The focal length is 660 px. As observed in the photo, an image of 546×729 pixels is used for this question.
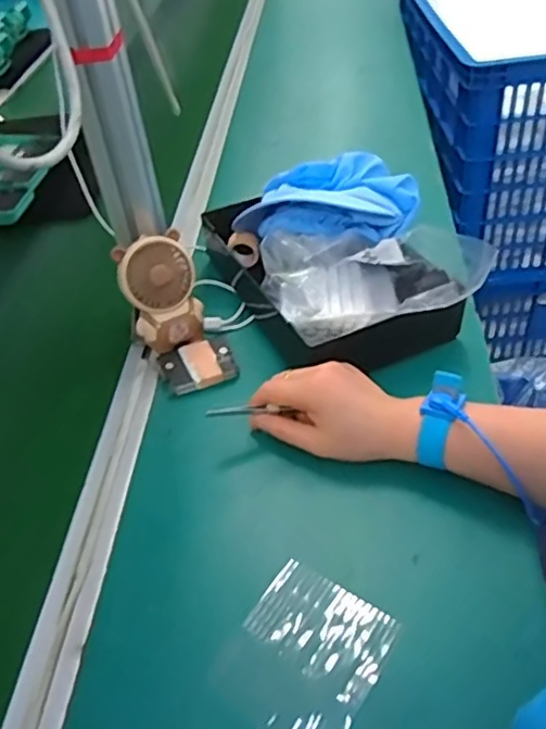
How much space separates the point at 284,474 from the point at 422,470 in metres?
0.11

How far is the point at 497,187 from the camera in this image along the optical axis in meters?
1.09

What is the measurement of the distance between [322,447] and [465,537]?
0.399ft

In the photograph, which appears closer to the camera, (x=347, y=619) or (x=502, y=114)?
(x=347, y=619)

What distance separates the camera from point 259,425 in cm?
53.8

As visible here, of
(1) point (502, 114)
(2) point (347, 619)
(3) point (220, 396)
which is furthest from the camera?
(1) point (502, 114)

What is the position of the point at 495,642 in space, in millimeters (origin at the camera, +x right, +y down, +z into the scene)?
(142, 177, 422)

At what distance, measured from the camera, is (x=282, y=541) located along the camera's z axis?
19.12 inches

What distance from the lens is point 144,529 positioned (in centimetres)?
49.9

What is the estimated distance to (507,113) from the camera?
101.3cm

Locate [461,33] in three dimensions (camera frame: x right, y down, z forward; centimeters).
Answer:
(55.3, -97.0, 195.2)

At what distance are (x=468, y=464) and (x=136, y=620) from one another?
0.838 feet

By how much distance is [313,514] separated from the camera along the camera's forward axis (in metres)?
0.50

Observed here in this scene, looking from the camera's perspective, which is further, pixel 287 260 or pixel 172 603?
pixel 287 260

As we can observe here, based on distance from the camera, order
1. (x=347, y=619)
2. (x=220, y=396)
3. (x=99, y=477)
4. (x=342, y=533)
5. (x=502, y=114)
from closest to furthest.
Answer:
(x=347, y=619), (x=342, y=533), (x=99, y=477), (x=220, y=396), (x=502, y=114)

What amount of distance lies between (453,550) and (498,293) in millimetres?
879

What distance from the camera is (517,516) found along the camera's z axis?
47.3 centimetres

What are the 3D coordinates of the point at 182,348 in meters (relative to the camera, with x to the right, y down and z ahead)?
(-0.084, -0.015, 0.613)

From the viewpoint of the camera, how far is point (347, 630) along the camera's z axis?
43.0cm

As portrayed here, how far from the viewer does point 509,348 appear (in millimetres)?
1310

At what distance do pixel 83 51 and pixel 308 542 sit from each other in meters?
0.41

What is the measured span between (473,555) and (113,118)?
1.464 feet

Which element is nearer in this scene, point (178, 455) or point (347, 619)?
point (347, 619)
